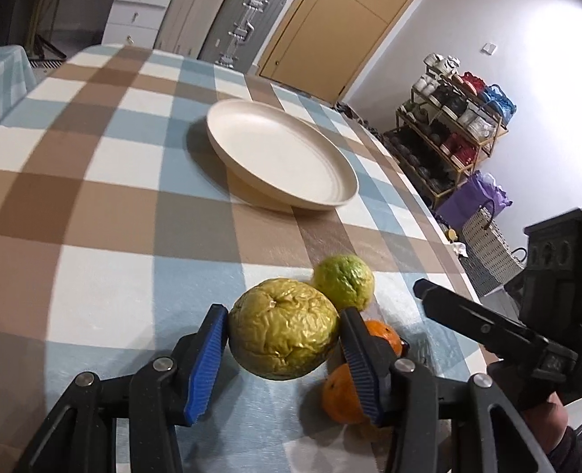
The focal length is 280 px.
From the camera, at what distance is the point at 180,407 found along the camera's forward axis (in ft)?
0.207

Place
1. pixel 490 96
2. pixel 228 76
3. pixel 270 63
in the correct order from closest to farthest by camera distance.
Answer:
pixel 228 76
pixel 490 96
pixel 270 63

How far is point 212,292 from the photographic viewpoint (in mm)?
174

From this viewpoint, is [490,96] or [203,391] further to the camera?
[490,96]

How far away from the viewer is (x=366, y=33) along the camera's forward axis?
1.994 metres

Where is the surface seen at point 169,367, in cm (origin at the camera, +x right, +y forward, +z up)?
(-3.9, 7.6, -4.2)

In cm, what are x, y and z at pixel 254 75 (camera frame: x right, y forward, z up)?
(-30.9, 209.8, 139.8)

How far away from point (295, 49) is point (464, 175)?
1.707 metres

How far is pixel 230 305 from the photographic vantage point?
0.175 metres

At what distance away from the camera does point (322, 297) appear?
120 mm

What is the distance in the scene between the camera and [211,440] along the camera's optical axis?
11.2 centimetres

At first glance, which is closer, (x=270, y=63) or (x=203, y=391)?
(x=203, y=391)

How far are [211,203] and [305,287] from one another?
13.8 cm

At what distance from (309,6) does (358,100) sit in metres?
1.088

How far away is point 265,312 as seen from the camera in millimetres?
106

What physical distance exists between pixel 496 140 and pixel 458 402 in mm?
2008

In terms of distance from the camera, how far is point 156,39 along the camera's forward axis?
1.187 meters

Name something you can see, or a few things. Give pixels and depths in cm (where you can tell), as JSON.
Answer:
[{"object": "cream plate", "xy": [327, 197]}, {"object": "green fruit", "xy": [343, 280], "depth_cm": 18.2}, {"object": "wrinkled yellow-green fruit", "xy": [282, 333], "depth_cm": 10.1}, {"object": "checked cloth", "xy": [103, 210], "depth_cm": 16.5}]
